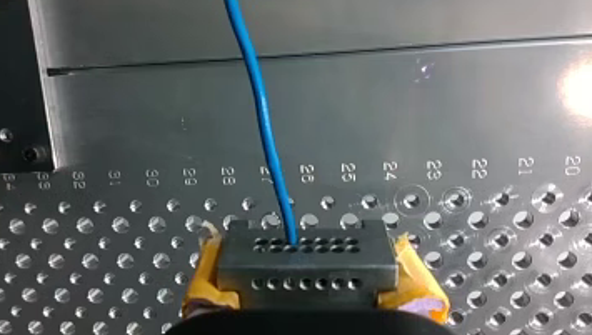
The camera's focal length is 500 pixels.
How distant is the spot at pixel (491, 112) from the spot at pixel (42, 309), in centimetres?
The distance is about 25.8 centimetres.
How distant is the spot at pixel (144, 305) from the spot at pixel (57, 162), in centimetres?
The distance is about 8.8 centimetres.
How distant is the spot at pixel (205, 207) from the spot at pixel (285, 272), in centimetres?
The distance is about 14.4 centimetres.
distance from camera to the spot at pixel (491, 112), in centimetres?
22.7 centimetres from the camera.
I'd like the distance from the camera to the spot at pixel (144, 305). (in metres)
Roughly 0.271 metres.
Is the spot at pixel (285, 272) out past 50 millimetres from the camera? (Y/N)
Y
